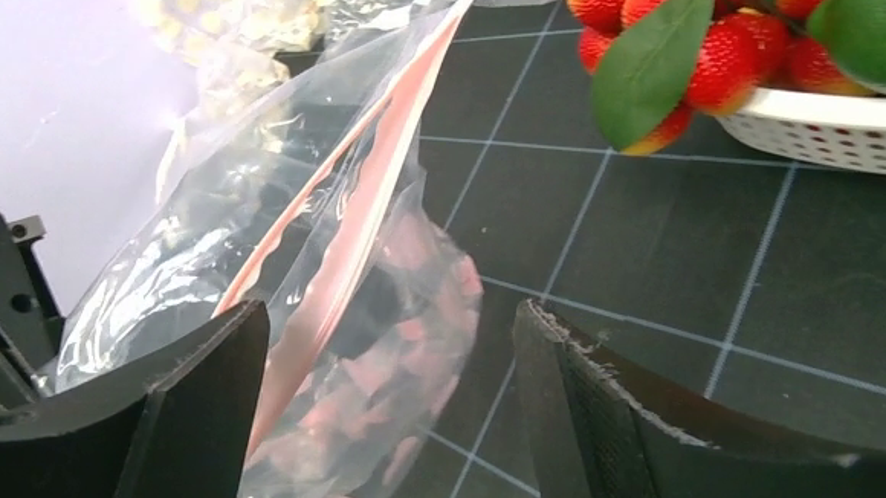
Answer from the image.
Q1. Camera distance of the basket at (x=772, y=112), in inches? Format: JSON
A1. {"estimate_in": 9.8}

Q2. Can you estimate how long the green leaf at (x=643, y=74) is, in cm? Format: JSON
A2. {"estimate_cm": 6.7}

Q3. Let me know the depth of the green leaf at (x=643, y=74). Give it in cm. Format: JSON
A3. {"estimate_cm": 25.6}

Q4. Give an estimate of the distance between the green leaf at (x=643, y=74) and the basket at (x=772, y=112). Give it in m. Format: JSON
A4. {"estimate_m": 0.054}

